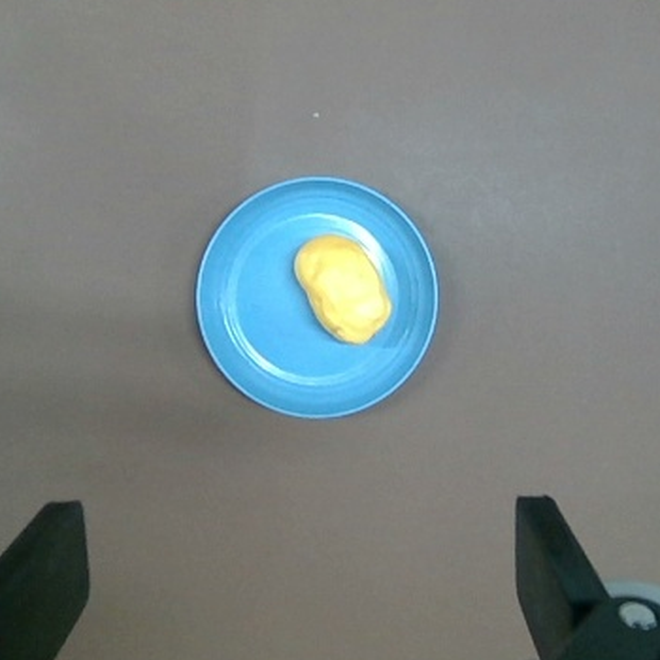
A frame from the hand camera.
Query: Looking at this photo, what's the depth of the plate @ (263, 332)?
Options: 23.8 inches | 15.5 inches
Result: 23.8 inches
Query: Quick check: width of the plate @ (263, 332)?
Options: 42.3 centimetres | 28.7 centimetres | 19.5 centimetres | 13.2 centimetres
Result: 19.5 centimetres
